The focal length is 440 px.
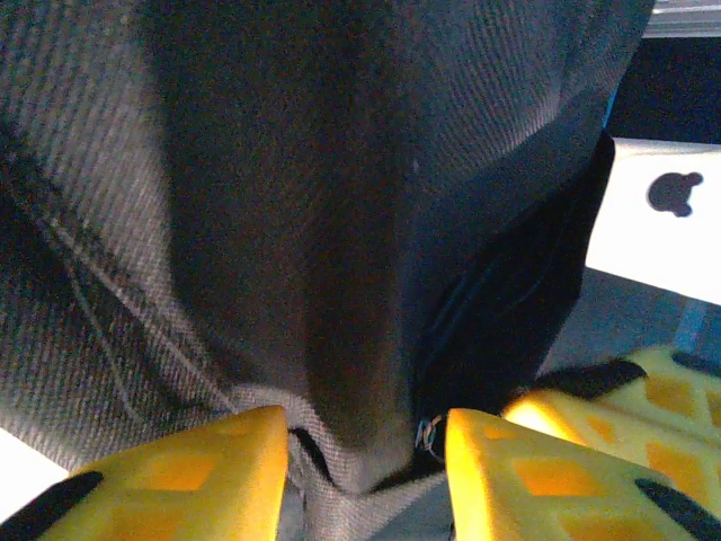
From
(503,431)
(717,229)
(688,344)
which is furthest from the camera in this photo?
(688,344)

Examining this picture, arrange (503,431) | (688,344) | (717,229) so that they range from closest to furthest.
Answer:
1. (503,431)
2. (717,229)
3. (688,344)

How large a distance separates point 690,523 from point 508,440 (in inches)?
1.02

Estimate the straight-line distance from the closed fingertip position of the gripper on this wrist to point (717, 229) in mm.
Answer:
434

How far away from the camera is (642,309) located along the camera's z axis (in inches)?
25.49

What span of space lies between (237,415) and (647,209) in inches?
17.93

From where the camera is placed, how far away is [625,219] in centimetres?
42.5

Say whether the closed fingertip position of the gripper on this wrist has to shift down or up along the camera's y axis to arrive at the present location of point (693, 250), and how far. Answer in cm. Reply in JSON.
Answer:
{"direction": "up", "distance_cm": 5.2}

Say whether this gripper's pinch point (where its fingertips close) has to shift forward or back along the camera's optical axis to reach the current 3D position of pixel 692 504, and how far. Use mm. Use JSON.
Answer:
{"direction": "back", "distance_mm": 36}

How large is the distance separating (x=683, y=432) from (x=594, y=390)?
1.8 centimetres

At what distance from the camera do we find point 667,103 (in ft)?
2.150

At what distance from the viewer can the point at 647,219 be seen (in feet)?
1.362

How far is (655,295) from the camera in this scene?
2.102ft

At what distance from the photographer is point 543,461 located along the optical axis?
0.070 m

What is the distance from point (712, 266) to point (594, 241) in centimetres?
10.1

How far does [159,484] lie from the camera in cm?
6.4

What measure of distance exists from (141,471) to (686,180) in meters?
0.491

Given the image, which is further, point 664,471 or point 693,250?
point 693,250

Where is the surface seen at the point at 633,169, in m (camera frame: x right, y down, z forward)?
(0.271, -0.099, 0.430)

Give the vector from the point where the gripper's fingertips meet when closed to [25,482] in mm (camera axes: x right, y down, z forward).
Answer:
(-102, 30, 38)

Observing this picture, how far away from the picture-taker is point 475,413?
85 mm

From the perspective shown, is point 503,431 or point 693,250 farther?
point 693,250

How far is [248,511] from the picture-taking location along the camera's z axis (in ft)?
0.218

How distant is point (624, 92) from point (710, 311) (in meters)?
0.356

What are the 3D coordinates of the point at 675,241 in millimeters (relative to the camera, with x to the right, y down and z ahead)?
(291, -26, 401)

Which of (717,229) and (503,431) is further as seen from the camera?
(717,229)

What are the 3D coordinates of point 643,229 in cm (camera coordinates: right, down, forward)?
(27.1, -3.9, 41.5)
